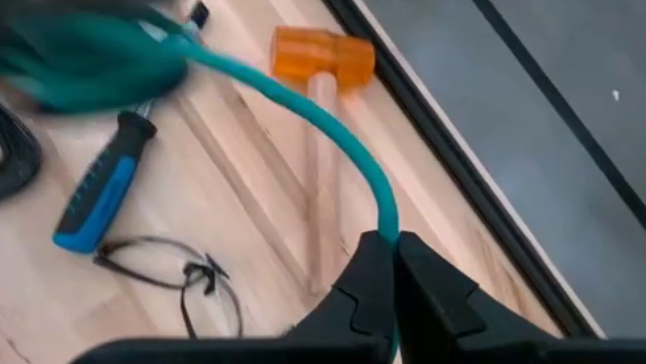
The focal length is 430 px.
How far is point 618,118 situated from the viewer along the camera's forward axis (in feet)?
5.24

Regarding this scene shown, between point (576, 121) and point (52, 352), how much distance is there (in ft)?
5.62

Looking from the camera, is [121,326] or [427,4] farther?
[427,4]

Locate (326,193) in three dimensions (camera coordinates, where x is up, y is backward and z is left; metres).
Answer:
(-0.010, -0.401, -0.004)

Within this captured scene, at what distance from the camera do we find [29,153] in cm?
35.6

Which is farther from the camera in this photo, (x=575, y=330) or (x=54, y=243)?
(x=575, y=330)

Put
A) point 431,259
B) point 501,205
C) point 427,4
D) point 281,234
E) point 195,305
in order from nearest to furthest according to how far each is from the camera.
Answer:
1. point 431,259
2. point 195,305
3. point 281,234
4. point 501,205
5. point 427,4

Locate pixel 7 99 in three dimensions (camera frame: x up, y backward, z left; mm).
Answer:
(70, -377, 268)

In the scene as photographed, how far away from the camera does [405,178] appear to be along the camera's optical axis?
1.428 feet

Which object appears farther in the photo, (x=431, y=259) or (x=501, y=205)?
(x=501, y=205)

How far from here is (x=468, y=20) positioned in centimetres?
156.7

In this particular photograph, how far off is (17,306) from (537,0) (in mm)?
1933

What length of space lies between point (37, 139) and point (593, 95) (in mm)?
1816

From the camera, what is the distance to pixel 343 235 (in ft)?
1.33

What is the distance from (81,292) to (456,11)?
1578 millimetres

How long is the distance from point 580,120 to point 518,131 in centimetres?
29.6

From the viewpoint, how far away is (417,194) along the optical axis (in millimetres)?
433

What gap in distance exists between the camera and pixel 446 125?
0.45 meters

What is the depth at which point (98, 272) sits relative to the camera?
35.4 centimetres

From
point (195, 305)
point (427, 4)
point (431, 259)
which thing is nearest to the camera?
point (431, 259)

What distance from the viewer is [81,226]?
1.084 feet

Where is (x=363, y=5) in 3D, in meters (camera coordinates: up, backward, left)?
(0.202, -0.487, -0.047)

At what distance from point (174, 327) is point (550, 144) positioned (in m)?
1.49
